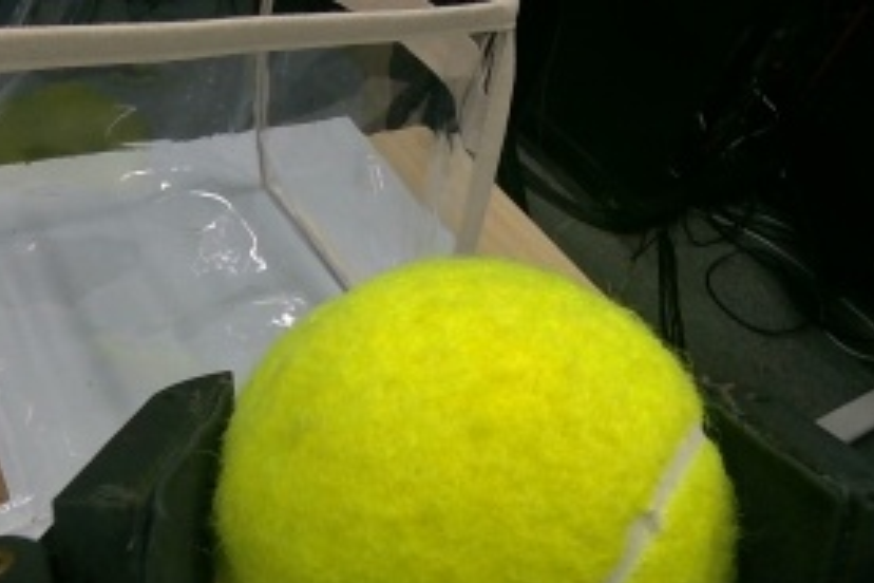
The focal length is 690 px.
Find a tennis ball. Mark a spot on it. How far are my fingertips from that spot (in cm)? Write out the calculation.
Where the fingertips would meet: pixel (455, 419), depth ≈ 11.2 cm
Tennis ball: pixel (473, 502), depth ≈ 6.8 cm
Ahead = object depth − fingertip depth = 6.8 − 11.2 = -4.4 cm
Right of the fingertips ≈ -0.2 cm
Down from the fingertips ≈ 0.6 cm
Total distance = √(ahead² + right² + down²) = √((-4.4)² + (-0.2)² + 0.6²) = 4.4 cm
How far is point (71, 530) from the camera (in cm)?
6.7
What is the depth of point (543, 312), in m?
0.078
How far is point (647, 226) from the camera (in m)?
1.674
